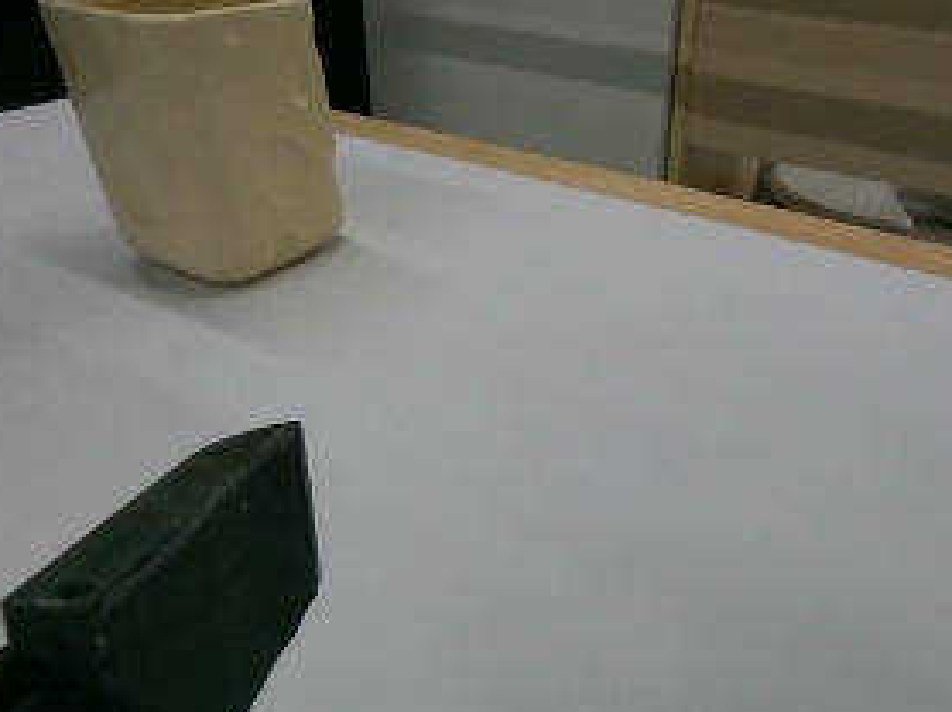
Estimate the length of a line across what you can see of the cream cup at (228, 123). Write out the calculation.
True size ~ 10.2 cm
Endpoints: (85, 149), (328, 105)
Size in the image = sqrt((328 - 85)**2 + (149 - 105)**2) = 247 px
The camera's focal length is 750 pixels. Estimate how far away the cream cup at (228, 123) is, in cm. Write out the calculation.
Distance from the camera = focal length * true size / size in the image = 750 * 10.2 / 247 = 31.0 cm
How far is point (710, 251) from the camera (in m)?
0.381
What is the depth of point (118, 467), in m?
0.233
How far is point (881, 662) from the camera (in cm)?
18.6
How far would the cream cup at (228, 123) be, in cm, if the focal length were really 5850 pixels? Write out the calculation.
Distance from the camera = focal length * true size / size in the image = 5850 * 10.2 / 247 = 241.6 cm
